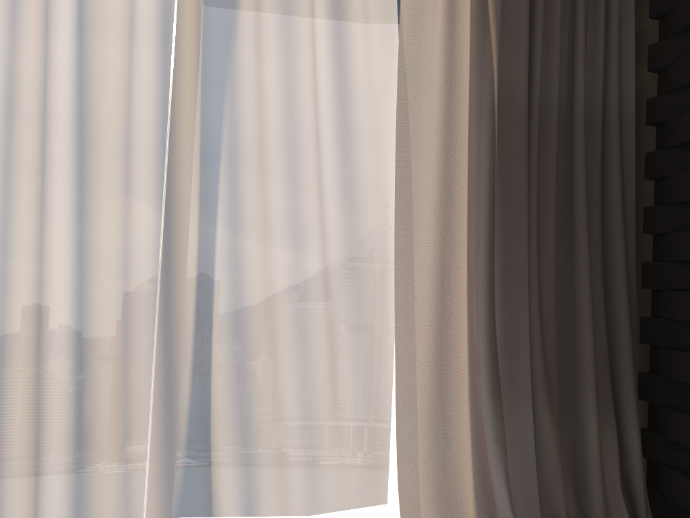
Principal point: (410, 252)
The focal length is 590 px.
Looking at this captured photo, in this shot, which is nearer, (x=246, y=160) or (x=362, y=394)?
(x=246, y=160)

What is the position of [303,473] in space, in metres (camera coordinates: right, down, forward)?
(-0.31, 0.64, 1.73)

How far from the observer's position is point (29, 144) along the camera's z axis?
4.48ft

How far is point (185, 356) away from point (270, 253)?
1.18 feet

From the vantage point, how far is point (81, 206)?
4.76 feet

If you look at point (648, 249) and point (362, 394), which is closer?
point (362, 394)

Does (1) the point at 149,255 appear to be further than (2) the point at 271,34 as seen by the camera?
No

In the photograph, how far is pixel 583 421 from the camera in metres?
1.98

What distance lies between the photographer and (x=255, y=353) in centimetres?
163

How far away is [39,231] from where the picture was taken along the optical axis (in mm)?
1395

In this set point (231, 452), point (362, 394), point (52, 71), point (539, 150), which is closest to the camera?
point (52, 71)

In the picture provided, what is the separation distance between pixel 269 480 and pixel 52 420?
57cm

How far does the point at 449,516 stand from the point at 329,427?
18.9 inches

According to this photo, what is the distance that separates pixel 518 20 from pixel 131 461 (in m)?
1.79

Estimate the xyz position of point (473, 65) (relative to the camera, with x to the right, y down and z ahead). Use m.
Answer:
(0.21, -0.62, 1.97)

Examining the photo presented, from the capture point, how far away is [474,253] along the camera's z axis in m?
1.93

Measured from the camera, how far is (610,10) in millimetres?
2261

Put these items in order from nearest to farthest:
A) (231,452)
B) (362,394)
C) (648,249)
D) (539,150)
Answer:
1. (231,452)
2. (362,394)
3. (539,150)
4. (648,249)

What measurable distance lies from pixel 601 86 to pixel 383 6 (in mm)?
876

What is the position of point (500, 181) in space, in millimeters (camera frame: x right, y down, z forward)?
(307, -243, 2003)

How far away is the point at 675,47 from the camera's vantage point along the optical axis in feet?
6.85

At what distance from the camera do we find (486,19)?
1.95m

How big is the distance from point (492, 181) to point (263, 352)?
2.87 ft
